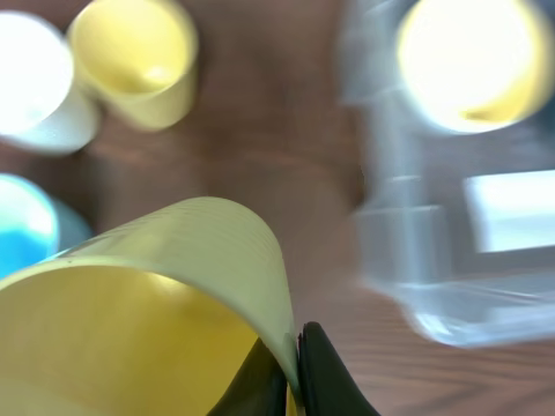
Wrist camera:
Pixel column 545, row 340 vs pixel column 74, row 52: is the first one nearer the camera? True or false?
False.

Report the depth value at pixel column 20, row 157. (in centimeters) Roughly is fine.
31 cm.

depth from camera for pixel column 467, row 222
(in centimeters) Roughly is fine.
35 cm.

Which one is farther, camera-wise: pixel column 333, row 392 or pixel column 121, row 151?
Pixel column 121, row 151.

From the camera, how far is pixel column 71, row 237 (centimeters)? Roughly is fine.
26 cm.

